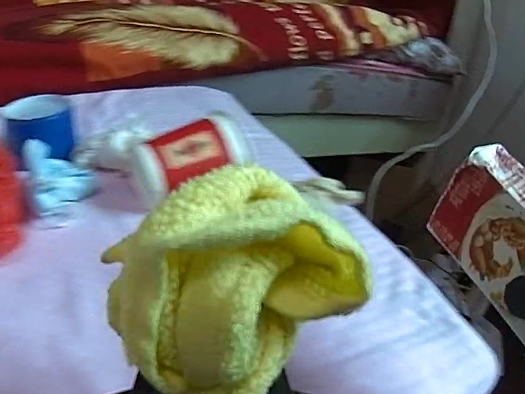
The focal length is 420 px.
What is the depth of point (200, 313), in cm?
8.9
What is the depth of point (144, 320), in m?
0.092
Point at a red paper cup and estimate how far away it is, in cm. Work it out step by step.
Pixel: (200, 147)
Opposite edges: (134, 182), (241, 130)
Apparent size = √((241 - 134)² + (182 - 130)²) = 119 px
Real size ≈ 9.0 cm
Distance from the camera = focal length · real size / apparent size = 420 · 9.0 / 119 = 31.8 cm
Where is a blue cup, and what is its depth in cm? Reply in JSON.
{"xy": [41, 118], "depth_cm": 34.4}
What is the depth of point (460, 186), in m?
0.173
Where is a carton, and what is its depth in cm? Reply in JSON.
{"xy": [496, 219], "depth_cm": 15.9}
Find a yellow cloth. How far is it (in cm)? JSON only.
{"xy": [234, 259], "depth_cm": 8.8}
